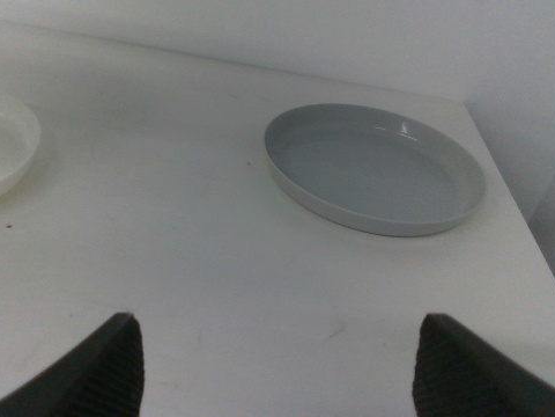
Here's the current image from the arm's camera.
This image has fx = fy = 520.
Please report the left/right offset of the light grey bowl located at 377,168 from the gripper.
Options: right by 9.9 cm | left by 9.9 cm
right by 9.9 cm
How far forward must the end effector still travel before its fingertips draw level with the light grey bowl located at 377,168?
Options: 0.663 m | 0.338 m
0.338 m
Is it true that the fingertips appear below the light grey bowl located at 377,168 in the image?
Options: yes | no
yes
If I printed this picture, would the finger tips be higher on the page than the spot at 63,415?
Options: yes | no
yes
